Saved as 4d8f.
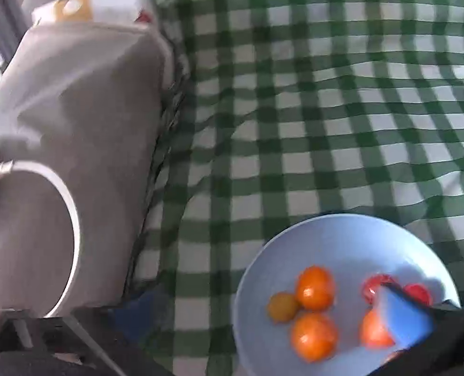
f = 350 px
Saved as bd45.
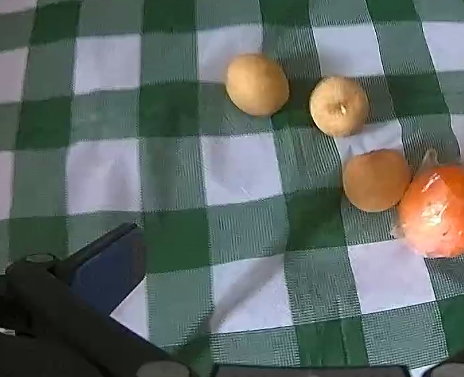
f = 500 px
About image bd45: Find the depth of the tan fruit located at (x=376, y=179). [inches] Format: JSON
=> {"answer_in": 7.5}
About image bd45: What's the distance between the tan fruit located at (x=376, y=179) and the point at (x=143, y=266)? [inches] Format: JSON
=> {"answer_in": 3.9}
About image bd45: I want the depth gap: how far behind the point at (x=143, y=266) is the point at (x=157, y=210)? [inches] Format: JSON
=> {"answer_in": 2.3}
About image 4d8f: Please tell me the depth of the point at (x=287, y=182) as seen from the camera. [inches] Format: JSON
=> {"answer_in": 15.0}
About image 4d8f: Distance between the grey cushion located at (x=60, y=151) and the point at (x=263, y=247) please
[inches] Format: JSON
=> {"answer_in": 7.5}
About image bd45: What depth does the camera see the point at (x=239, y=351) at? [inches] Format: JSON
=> {"answer_in": 7.2}
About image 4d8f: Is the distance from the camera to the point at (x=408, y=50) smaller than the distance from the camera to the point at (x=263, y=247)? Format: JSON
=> {"answer": false}
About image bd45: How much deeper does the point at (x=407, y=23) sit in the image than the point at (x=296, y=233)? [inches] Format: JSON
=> {"answer_in": 1.5}
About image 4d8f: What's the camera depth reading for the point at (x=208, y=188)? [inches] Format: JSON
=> {"answer_in": 15.1}
